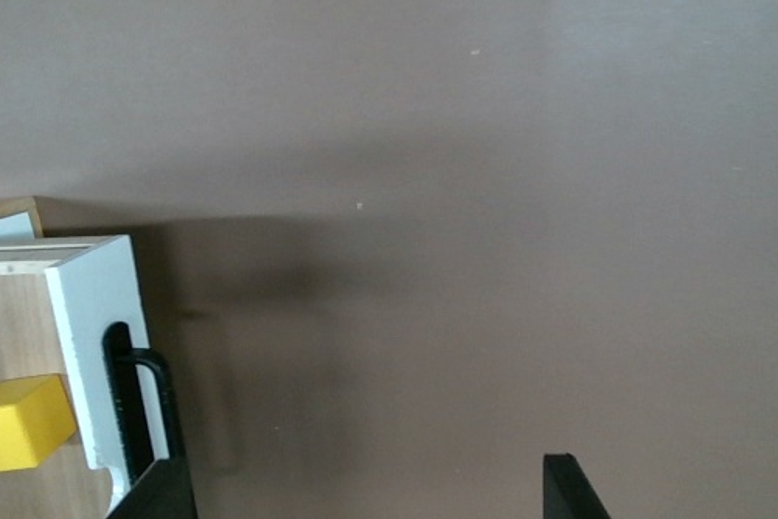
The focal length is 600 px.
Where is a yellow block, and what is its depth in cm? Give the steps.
Pixel: (20, 421)
Edges: (1, 382), (31, 467)
Size in the image = √((31 − 1)² + (467 − 382)²) = 90 px
Actual size ≈ 6.9 cm
Distance from the camera = focal length × actual size / size in the image = 600 × 6.9 / 90 = 46.0 cm
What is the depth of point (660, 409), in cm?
52.0
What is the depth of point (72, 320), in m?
0.372
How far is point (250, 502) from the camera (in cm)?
62.2
